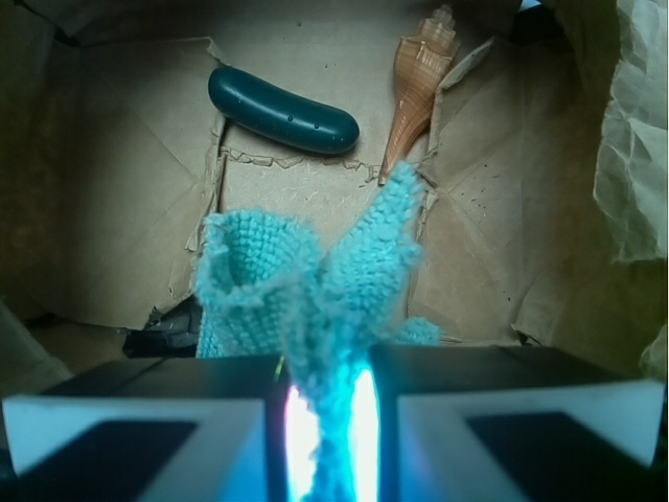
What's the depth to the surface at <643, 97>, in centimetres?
7.6

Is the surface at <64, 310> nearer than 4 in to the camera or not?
No

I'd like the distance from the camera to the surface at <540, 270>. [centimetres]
16.5

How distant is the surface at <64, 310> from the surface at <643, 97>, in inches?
10.1

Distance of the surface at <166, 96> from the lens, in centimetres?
17.8

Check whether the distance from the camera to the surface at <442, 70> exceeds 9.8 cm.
Yes

